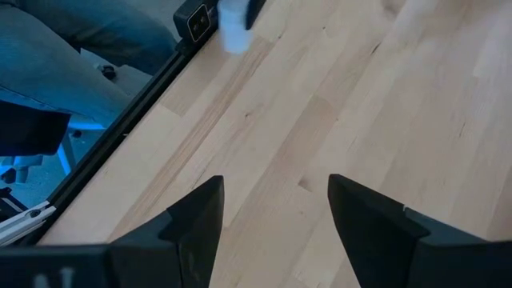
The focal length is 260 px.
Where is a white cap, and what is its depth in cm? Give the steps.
Pixel: (235, 36)
Edge pixels: (219, 27), (245, 25)
Size in the image = sqrt((245 - 219)^2 + (27 - 25)^2) = 26 px
Actual size ≈ 2.8 cm
Depth = focal length * actual size / size in the image = 260 * 2.8 / 26 = 28.0 cm
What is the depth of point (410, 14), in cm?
43.8
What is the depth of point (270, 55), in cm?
41.1
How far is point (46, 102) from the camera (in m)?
0.651
